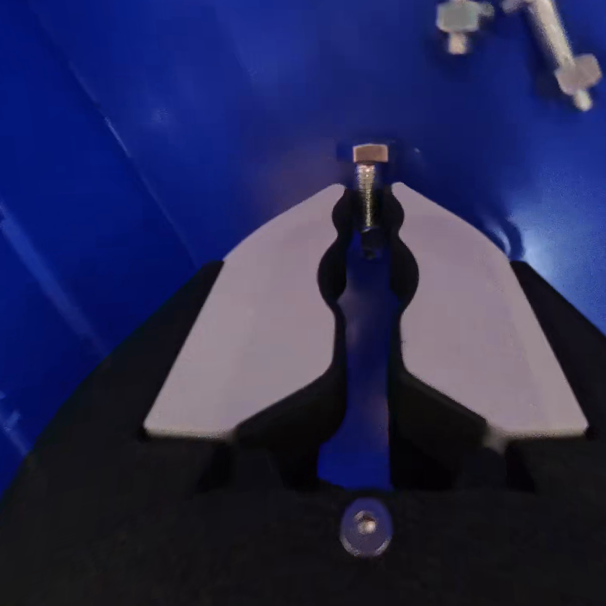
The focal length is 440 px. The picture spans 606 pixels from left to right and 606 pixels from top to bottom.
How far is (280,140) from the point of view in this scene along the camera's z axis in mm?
145

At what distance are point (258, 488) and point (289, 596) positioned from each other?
14 millimetres

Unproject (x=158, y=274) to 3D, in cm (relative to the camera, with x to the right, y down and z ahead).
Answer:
(-4.9, -1.3, 16.4)

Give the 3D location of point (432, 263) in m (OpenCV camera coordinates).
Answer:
(0.028, -0.009, 0.091)

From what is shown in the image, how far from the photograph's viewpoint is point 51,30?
0.154 m

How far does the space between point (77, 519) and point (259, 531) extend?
24mm

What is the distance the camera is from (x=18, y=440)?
12.4cm

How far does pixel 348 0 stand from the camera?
0.117 m

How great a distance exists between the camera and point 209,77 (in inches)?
5.62

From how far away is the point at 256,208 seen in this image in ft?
0.525

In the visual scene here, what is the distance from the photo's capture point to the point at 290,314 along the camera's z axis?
3.34 inches

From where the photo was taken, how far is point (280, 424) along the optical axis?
0.072m

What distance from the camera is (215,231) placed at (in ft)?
0.558

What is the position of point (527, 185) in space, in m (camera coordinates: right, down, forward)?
(0.070, -0.037, 0.124)
